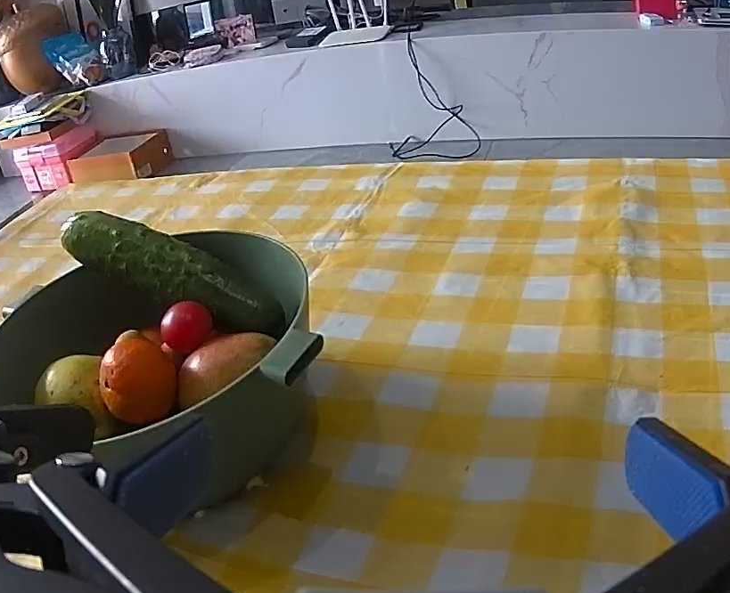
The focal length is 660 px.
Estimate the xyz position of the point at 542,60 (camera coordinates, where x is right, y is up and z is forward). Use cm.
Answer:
(45.6, 61.5, 162.1)

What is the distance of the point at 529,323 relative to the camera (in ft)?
1.321

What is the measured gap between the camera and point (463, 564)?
0.878 feet

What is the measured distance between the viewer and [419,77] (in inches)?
69.01

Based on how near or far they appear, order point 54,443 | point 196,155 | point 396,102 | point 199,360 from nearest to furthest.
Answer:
point 54,443 → point 199,360 → point 396,102 → point 196,155

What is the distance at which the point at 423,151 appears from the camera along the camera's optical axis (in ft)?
5.883

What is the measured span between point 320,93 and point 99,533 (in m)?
1.905

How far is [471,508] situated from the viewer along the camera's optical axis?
29.3 centimetres

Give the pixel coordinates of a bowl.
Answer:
(290, 306)

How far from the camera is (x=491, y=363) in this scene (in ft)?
1.240

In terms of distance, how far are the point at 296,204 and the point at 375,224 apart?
0.106 metres

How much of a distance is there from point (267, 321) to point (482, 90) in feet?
4.965

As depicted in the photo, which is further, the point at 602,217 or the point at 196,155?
the point at 196,155

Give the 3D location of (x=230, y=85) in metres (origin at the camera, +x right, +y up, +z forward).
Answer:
(-0.419, 0.641, 1.951)

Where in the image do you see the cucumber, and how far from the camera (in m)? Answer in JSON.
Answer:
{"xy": [165, 264], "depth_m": 0.366}

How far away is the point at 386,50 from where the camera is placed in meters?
1.742

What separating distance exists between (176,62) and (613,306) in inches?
78.81

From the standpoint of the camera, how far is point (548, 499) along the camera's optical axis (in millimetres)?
287

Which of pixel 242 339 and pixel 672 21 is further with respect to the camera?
pixel 672 21
